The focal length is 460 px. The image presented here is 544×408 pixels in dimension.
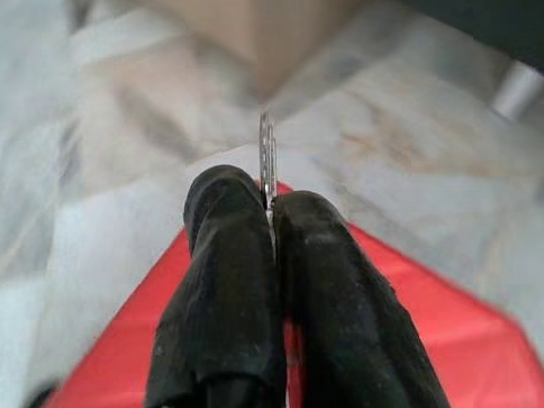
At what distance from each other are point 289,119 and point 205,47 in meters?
0.254

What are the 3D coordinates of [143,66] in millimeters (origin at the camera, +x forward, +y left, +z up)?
(934, 269, 286)

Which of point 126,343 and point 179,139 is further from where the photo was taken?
point 179,139

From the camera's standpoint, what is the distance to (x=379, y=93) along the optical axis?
88.2 centimetres

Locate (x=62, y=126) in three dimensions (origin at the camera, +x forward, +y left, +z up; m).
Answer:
(0.888, 0.417, 0.154)

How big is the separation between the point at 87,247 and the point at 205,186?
767 mm

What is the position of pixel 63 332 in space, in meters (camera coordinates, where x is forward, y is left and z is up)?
(0.733, 0.338, -0.207)

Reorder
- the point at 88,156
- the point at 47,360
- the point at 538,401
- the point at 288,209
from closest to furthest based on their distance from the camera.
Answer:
the point at 288,209
the point at 538,401
the point at 47,360
the point at 88,156

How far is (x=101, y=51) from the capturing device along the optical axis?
95.7 centimetres

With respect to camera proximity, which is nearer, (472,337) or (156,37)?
(472,337)

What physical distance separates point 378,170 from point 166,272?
0.581 meters

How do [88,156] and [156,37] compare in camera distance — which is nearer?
[88,156]

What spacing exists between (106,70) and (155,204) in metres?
0.336

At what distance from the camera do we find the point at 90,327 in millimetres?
734

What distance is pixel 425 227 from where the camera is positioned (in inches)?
30.87

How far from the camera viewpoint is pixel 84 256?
0.782 meters

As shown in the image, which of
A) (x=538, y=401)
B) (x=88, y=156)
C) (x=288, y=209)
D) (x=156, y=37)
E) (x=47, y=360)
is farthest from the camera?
(x=156, y=37)

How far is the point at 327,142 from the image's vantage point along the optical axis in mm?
847

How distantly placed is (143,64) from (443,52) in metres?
0.612

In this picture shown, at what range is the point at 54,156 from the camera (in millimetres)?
863

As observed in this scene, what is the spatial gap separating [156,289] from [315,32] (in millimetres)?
690

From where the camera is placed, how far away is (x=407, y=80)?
0.890m

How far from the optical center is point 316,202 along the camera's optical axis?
0.285ft
